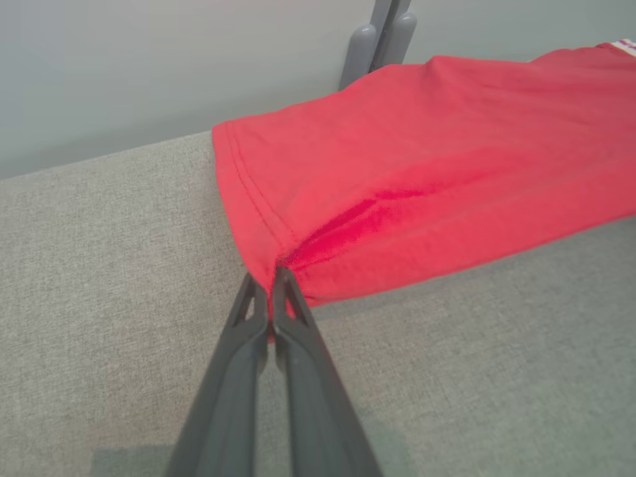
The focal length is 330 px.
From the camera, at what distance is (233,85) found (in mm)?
485

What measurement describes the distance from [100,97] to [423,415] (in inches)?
19.79

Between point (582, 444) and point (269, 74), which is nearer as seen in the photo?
point (582, 444)

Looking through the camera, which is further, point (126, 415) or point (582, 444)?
point (582, 444)

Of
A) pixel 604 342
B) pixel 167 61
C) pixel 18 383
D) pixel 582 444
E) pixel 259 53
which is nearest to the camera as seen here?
pixel 18 383

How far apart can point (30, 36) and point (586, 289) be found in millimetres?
539

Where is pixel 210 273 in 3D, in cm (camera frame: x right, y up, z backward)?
(-6.1, -2.0, -18.2)

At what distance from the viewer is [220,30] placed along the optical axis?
400mm

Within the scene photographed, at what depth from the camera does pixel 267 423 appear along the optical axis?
0.15 m

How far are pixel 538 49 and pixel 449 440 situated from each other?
814mm

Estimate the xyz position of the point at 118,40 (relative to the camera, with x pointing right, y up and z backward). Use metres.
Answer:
(-0.235, 0.236, -0.354)

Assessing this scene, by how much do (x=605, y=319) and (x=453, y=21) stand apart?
0.54 m

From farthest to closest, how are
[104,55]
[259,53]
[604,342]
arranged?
[259,53] → [104,55] → [604,342]

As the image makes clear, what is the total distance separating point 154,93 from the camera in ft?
1.44

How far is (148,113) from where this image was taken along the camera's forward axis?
1.520 ft

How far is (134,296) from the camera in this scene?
170 millimetres

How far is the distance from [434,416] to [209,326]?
0.388 ft

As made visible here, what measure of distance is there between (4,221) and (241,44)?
36.5cm

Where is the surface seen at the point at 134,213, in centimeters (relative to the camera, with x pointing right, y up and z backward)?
(-11.6, 1.5, -19.7)

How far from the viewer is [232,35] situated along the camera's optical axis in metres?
0.41

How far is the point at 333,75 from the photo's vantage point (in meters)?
0.55

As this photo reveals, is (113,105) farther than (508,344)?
Yes

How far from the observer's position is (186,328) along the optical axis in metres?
0.17
